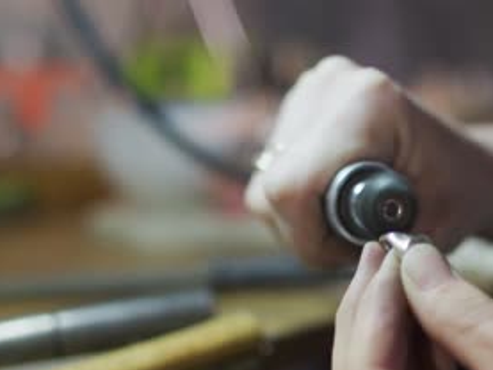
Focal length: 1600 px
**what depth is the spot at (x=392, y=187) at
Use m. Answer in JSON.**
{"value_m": 0.537}

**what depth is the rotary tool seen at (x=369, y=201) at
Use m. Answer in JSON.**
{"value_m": 0.539}

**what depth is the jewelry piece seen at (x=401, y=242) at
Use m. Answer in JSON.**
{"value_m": 0.500}

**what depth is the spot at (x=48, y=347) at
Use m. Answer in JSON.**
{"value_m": 0.568}

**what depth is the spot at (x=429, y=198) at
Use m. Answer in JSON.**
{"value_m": 0.624}

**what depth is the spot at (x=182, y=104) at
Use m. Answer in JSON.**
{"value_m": 0.977}

